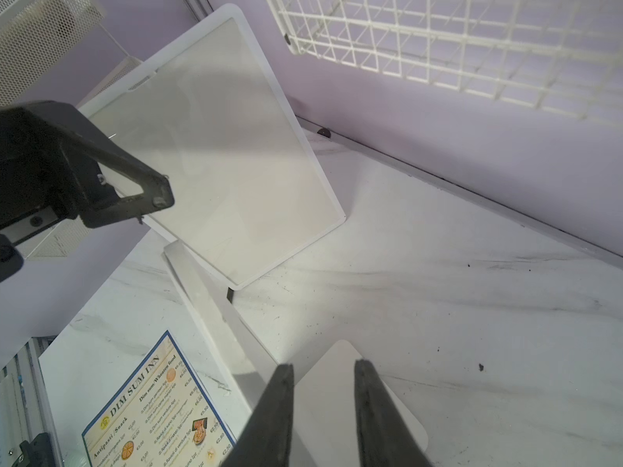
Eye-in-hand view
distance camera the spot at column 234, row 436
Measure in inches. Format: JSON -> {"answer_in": 14.9}
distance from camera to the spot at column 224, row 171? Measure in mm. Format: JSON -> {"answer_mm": 333}
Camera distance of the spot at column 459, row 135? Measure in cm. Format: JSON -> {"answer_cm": 34.7}
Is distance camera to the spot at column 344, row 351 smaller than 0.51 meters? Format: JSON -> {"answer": true}
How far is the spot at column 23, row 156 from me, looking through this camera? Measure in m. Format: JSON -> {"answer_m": 0.150}
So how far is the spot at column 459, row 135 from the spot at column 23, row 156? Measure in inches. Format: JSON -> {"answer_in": 16.5}
